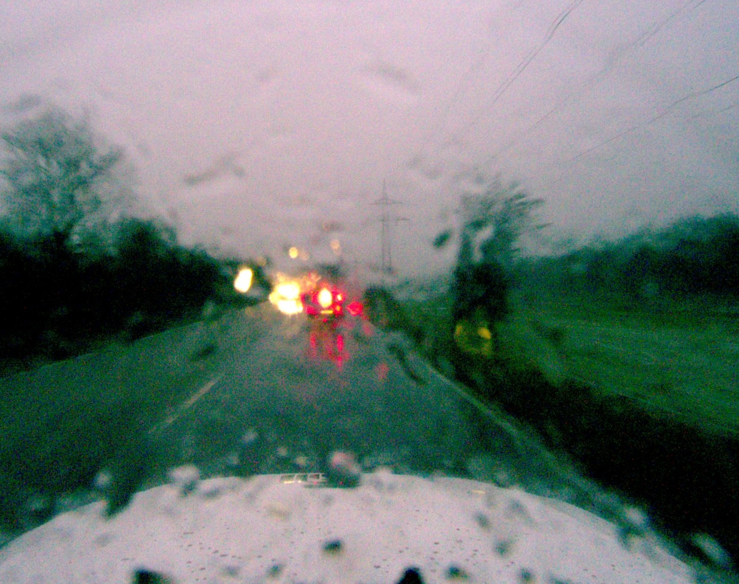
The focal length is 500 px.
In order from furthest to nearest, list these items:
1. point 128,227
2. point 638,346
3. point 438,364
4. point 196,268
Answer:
point 196,268 > point 638,346 > point 128,227 > point 438,364

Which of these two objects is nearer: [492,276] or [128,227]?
[492,276]

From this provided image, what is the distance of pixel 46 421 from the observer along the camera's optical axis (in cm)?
535

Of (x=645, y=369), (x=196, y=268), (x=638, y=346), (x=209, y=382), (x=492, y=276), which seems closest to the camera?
(x=209, y=382)

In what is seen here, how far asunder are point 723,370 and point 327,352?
68.2ft

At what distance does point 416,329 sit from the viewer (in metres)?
16.5

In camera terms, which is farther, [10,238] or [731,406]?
[731,406]

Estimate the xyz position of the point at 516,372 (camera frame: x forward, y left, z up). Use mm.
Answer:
(8339, -2266, -1253)

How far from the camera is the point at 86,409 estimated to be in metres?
5.99

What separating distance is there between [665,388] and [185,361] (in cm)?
2172

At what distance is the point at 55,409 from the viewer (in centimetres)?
592

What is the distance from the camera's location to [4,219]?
4.29 meters

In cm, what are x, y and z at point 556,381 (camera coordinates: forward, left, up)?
(800, -276, -133)

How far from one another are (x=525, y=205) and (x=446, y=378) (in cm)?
1246

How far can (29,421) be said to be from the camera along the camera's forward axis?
5.39 meters

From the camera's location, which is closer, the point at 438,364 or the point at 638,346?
the point at 438,364

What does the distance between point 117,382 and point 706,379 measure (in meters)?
26.7

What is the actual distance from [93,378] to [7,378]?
154 inches

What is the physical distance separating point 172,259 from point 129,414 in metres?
33.9

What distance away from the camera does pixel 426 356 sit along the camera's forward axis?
1114cm

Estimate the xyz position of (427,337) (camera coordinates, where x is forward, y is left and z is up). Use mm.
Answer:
(13904, -1455, -1222)

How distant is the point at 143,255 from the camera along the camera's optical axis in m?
29.2

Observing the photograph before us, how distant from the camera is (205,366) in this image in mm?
9302
